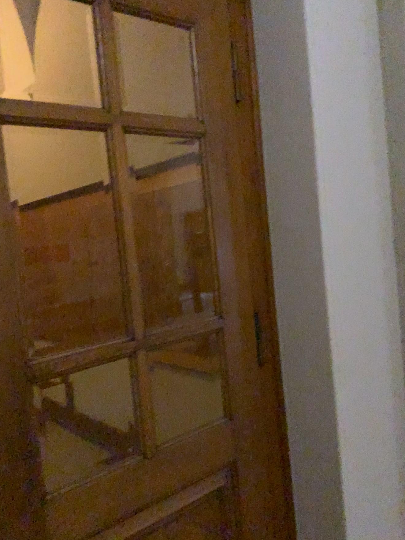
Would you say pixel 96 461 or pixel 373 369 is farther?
pixel 96 461

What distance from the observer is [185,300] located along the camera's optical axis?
3.13 meters

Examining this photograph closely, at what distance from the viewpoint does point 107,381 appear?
4274 millimetres

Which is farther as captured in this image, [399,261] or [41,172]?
[41,172]

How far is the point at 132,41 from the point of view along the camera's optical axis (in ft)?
10.8

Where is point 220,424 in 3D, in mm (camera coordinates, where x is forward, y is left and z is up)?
(1784, -64, -565)

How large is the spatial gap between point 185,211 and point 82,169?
1.56m

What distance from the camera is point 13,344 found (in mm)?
1282

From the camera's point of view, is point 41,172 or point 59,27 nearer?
point 59,27

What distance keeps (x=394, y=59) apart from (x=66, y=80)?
3.00m

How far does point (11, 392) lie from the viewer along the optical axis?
128 centimetres

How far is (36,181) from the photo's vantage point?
4789 millimetres

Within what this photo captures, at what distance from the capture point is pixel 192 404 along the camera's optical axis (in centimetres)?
324

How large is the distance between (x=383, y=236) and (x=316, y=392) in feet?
2.34

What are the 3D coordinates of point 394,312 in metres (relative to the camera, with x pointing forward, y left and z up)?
(2.09, -0.83, -0.18)

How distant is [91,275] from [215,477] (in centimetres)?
262

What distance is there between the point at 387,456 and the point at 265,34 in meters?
1.78

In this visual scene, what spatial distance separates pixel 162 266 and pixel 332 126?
1711 millimetres

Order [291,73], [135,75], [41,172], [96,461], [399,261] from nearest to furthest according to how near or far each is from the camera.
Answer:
1. [291,73]
2. [399,261]
3. [135,75]
4. [96,461]
5. [41,172]

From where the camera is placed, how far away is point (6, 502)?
49.9 inches

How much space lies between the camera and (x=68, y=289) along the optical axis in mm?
4431

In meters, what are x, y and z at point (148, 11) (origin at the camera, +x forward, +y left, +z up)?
(1.57, 0.17, 0.84)

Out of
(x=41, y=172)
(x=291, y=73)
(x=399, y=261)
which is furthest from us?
(x=41, y=172)
